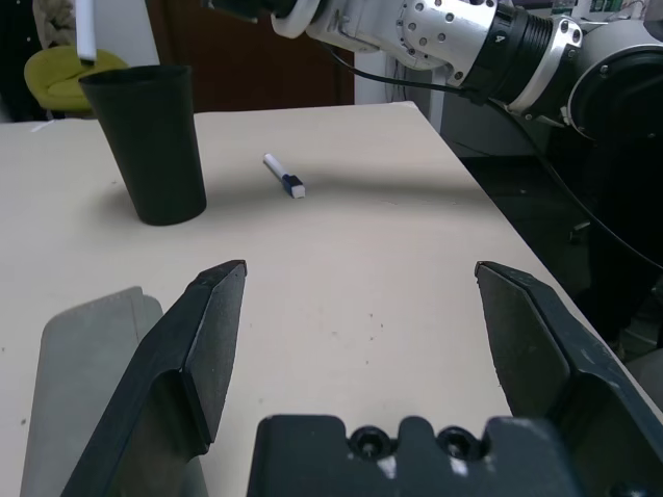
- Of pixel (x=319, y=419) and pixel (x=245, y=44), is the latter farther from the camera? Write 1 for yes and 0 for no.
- 1
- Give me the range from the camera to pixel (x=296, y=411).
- 20.0 centimeters
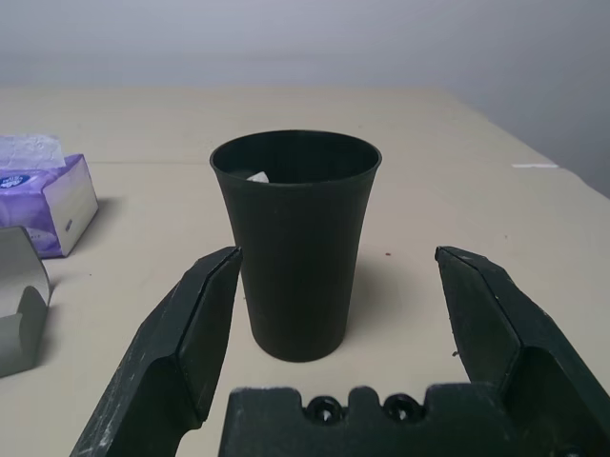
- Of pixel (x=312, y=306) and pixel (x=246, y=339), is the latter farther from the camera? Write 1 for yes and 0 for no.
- 1
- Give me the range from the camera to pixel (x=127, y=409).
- 6.4 centimeters
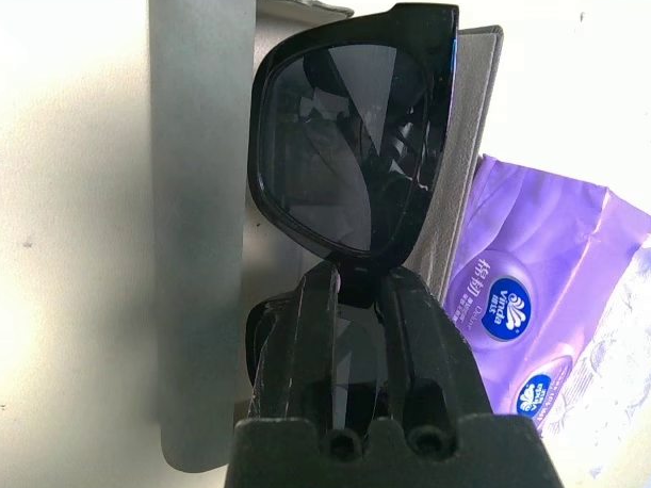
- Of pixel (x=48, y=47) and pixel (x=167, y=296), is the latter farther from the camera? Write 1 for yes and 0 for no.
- 1
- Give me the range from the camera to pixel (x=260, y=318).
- 14.1 centimeters
